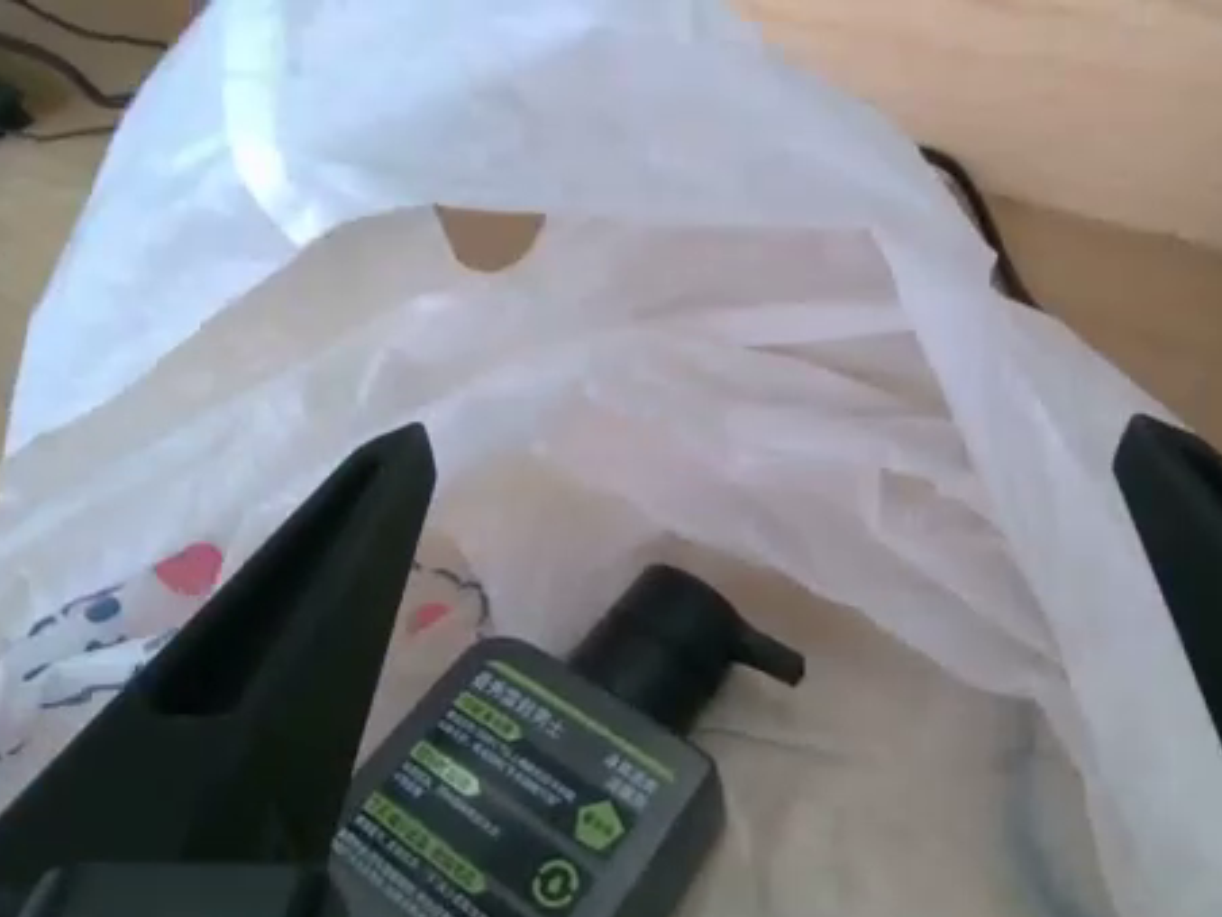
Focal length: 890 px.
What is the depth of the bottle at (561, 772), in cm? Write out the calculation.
True size: about 6.5 cm
Endpoints: (428, 693), (704, 858)
Apparent size = sqrt((704 - 428)^2 + (858 - 693)^2) = 322 px
Depth = focal length * true size / apparent size = 890 * 6.5 / 322 = 18.0 cm
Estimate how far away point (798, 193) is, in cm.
14.6
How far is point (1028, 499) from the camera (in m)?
0.158
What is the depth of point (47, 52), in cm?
51.7
